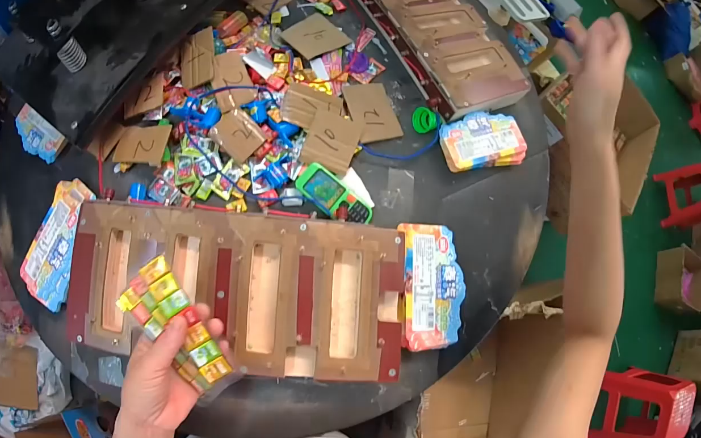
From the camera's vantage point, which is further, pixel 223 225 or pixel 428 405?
pixel 428 405

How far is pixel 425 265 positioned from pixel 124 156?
449 millimetres

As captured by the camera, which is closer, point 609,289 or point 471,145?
point 609,289

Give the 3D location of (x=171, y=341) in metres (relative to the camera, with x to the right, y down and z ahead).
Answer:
(-0.152, 0.103, 0.254)

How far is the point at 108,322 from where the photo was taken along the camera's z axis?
0.337 meters

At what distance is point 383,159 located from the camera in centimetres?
49.6

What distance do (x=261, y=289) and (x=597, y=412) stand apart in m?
1.799

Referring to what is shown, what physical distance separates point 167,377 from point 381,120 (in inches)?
16.95

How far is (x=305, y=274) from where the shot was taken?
38.8 centimetres

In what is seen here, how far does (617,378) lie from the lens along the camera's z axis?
1256mm

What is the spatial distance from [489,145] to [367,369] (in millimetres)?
369

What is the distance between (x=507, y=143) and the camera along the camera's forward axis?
0.509 meters

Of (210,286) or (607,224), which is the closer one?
(607,224)

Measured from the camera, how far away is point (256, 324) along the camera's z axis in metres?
0.384

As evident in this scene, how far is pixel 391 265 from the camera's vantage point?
40.6 cm

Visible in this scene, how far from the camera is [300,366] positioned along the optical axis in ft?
1.256

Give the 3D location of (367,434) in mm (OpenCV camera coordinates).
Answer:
(31, 404, 567)

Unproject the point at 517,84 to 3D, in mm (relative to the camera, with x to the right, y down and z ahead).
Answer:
(285, -234, 518)

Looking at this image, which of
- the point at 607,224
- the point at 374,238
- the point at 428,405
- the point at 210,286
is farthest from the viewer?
the point at 428,405

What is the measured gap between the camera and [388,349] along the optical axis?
383 mm

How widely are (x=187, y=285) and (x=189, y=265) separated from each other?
0.025 m

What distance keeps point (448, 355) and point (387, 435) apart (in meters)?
0.313

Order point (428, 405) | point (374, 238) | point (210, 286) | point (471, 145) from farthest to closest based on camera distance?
1. point (428, 405)
2. point (471, 145)
3. point (374, 238)
4. point (210, 286)
